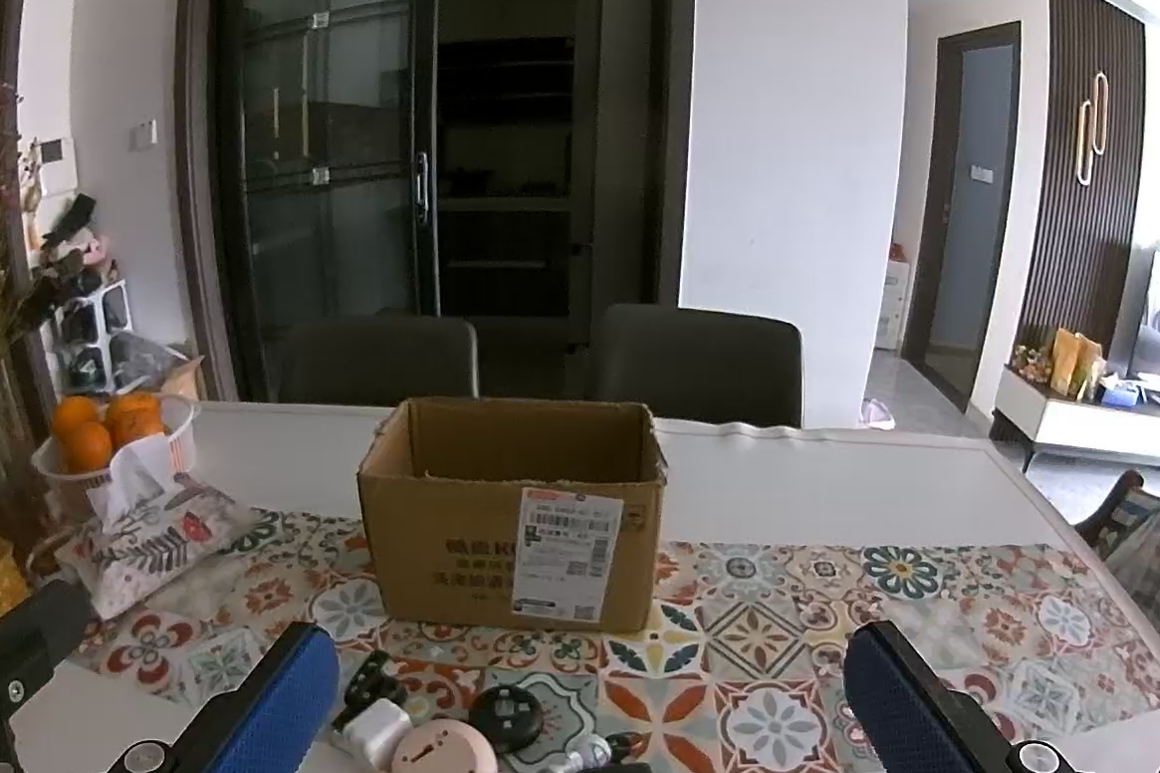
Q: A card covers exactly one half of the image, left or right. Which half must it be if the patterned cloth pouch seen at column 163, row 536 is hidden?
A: Left
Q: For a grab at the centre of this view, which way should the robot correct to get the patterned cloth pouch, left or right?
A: Left
